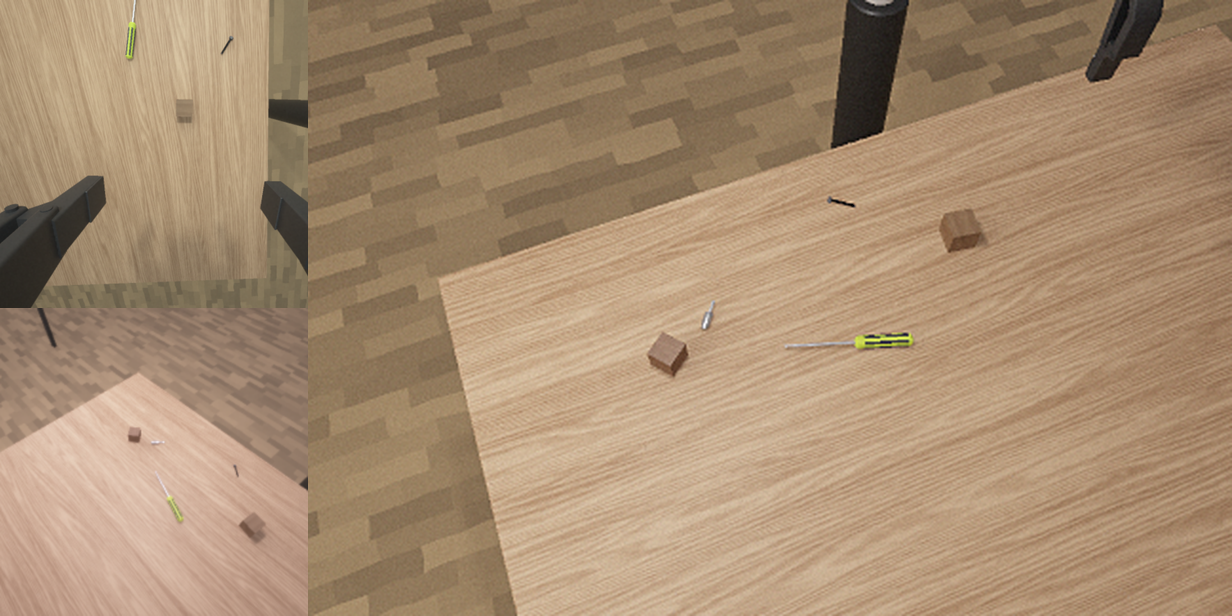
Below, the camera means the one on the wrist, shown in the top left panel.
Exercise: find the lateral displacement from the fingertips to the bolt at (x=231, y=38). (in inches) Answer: right by 3.6in
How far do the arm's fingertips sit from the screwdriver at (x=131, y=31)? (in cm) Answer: 36.9cm
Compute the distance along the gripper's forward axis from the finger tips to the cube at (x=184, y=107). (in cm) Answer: 28.0cm
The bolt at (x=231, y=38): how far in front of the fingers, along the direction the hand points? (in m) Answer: 0.305m
